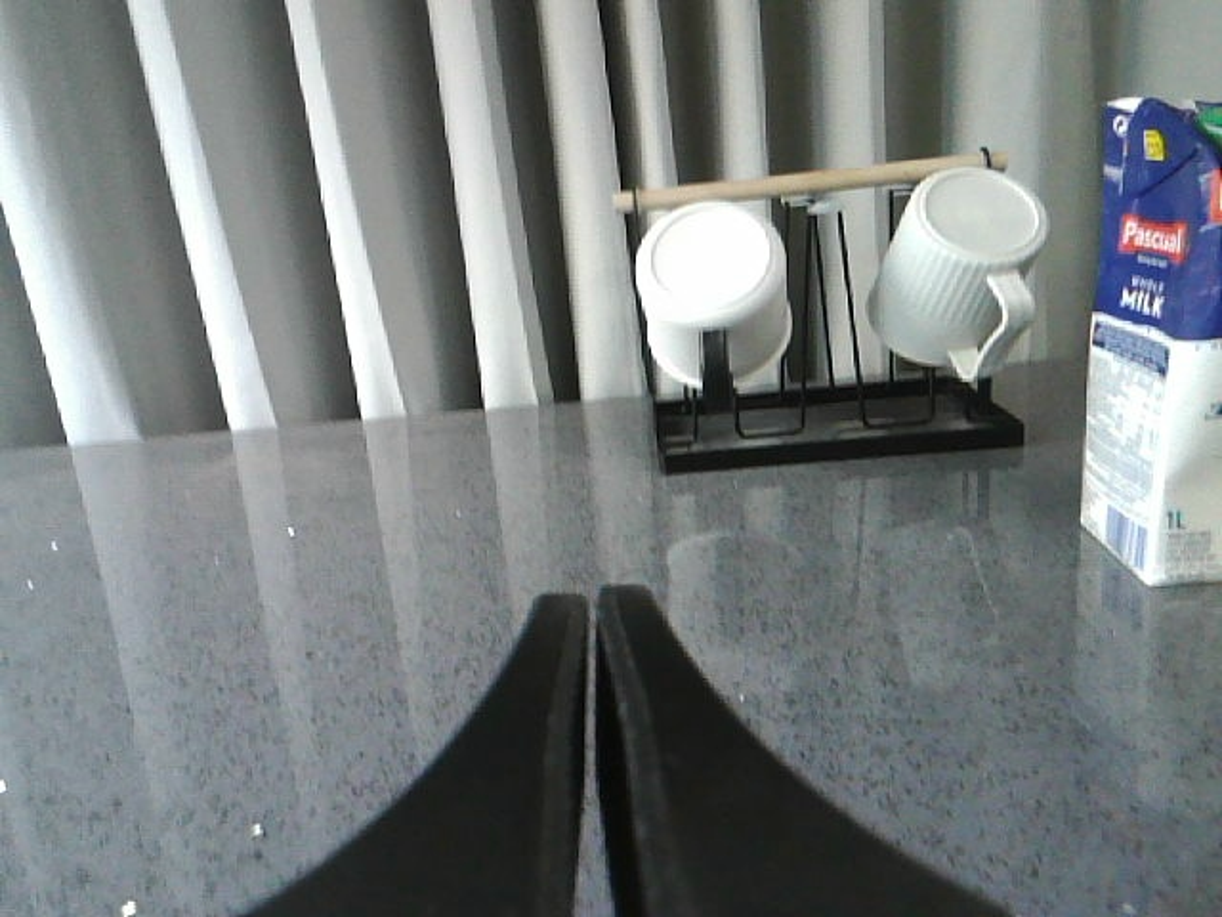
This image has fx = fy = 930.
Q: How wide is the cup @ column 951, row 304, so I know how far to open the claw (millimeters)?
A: About 84 mm across.
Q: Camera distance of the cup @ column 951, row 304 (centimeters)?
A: It's roughly 53.4 cm from the lens.
